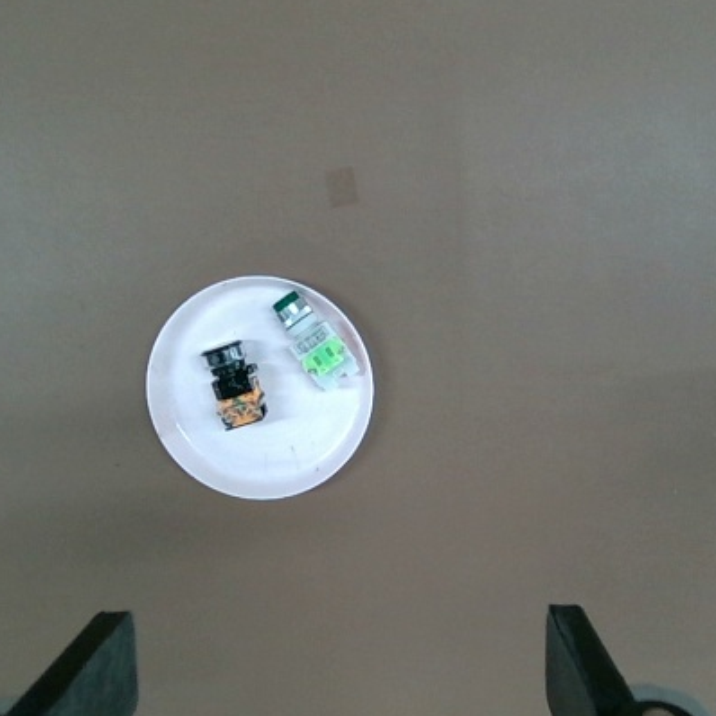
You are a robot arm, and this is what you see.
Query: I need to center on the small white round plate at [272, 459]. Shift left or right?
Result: left
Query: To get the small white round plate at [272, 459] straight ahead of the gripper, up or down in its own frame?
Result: down
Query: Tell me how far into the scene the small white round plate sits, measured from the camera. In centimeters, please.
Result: 59.2
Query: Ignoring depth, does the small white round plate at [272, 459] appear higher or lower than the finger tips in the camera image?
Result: higher
